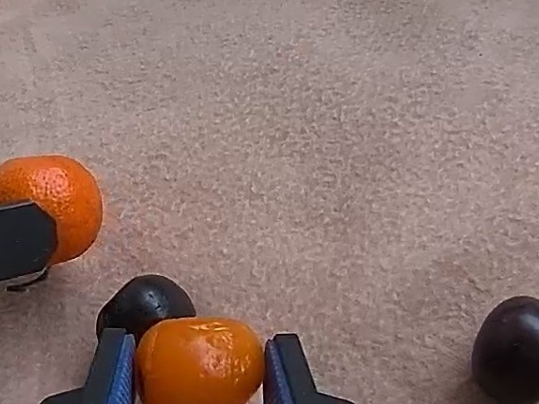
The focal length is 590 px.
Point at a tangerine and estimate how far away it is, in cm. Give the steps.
Location: (54, 182)
Endpoints: (4, 162), (95, 239)
Size in the image = √((95 − 4)² + (239 − 162)²) = 119 px
Real size ≈ 3.4 cm
Depth = focal length × real size ÷ size in the image = 590 × 3.4 ÷ 119 = 16.9 cm
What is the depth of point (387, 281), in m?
0.15
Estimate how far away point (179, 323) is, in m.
0.12
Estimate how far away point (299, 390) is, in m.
0.10
